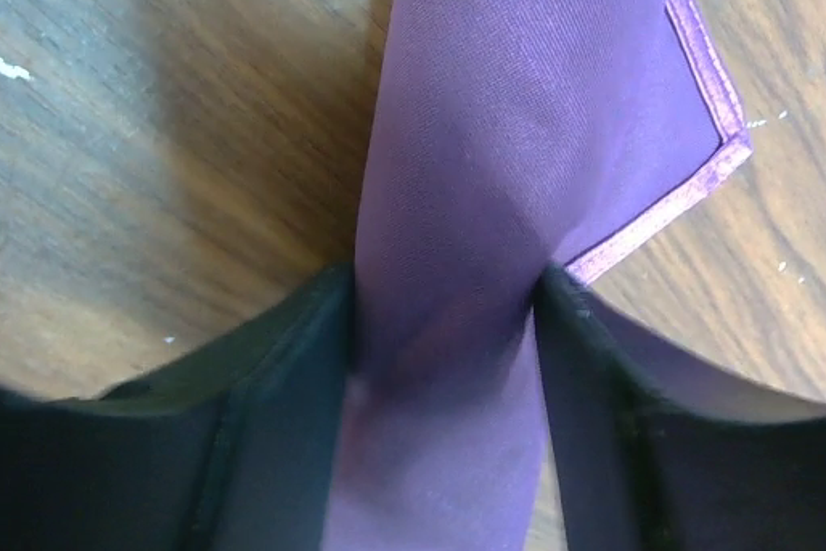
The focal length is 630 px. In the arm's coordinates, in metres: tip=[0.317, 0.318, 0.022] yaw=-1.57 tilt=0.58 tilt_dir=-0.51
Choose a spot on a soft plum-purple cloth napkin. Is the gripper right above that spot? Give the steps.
Soft plum-purple cloth napkin: at (558, 113)
Spot straight below the gripper: (439, 270)
Offset right in the picture ≈ 0.018 m
Offset up in the picture ≈ 0.041 m
Picture right, in the arm's axes = (cos(yaw), sin(yaw)) = (cos(-1.57), sin(-1.57)) = (0.001, -1.000)
Picture up, in the arm's axes = (-sin(yaw), cos(yaw)) = (1.000, 0.001)
Move = offset right × picture right + offset up × picture up = 0.018 × (0.001, -1.000) + 0.041 × (1.000, 0.001) = (0.041, -0.018) m
Target = tip + move = (0.317, 0.318) + (0.041, -0.018) = (0.358, 0.300) m
Length of the move = √(0.041² + (-0.018)²) = 0.045 m
Lined up (within 0.02 m)? 0.045 ≥ 0.02, so no
